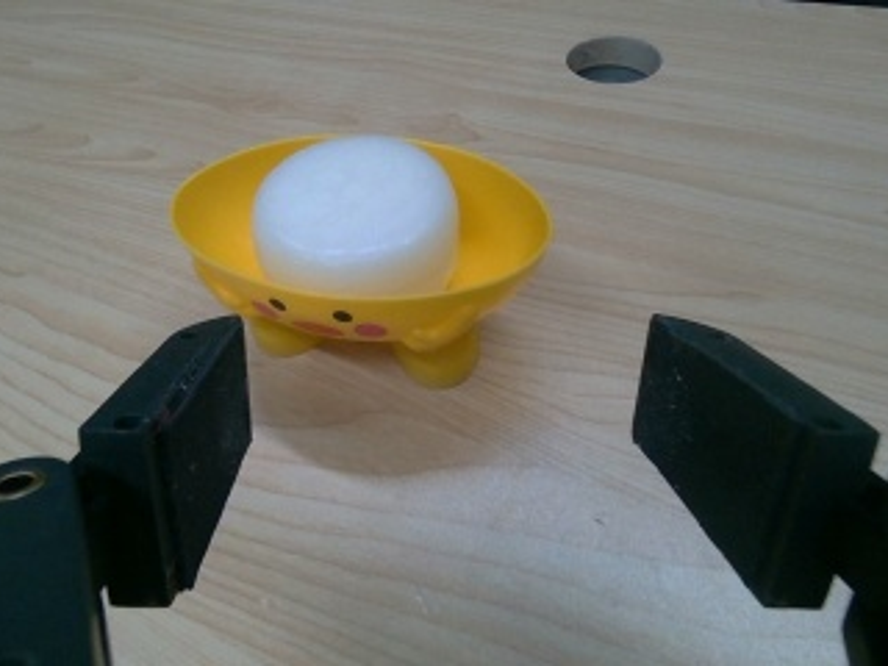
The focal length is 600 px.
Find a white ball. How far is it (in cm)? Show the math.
Position in the image: (356, 226)
Endpoints: (253, 216), (456, 216)
Span in pixels = 456 - 253 = 203 px
Physical span ≈ 6.3 cm
Distance = focal length × physical span / span in pixels = 600 × 6.3 / 203 = 18.6 cm
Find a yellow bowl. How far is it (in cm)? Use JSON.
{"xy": [425, 326], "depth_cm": 17.6}
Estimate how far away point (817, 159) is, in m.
0.265
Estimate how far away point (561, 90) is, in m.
0.320
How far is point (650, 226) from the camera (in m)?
0.251
